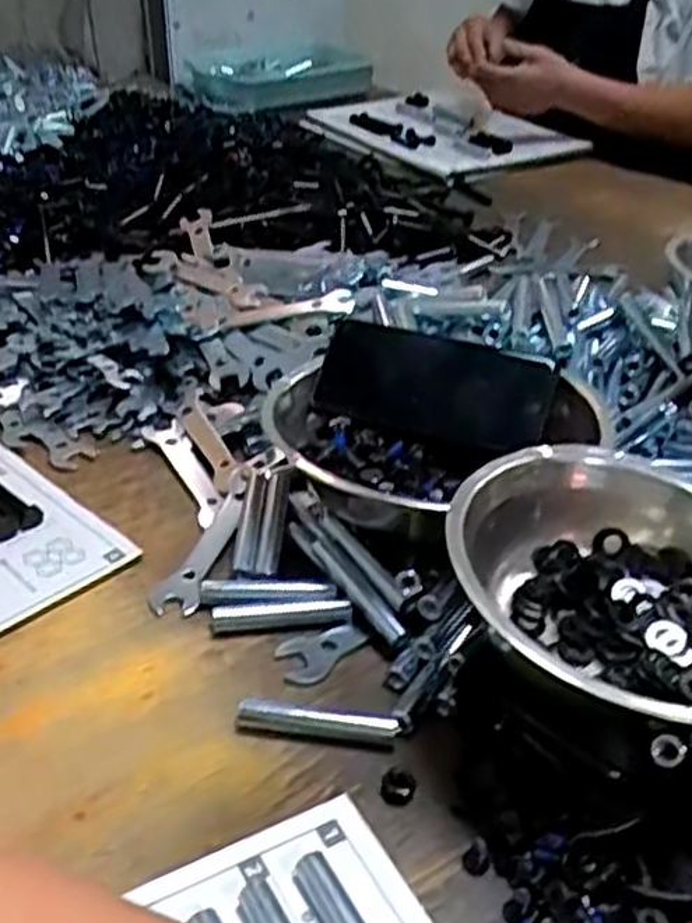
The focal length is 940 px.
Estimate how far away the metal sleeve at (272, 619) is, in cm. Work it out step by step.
Edge pixels: (210, 621), (353, 611)
Physical size ≈ 9.0 cm
Size in the image = sqrt((353 - 210)^2 + (621 - 611)^2) = 143 px
Distance = focal length * physical size / size in the image = 940 * 9.0 / 143 = 59.2 cm
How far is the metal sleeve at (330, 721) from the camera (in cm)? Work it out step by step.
Edge pixels: (237, 712), (403, 732)
Physical size ≈ 9.3 cm
Size in the image = sqrt((403 - 237)^2 + (732 - 712)^2) = 167 px
Distance = focal length * physical size / size in the image = 940 * 9.3 / 167 = 52.3 cm
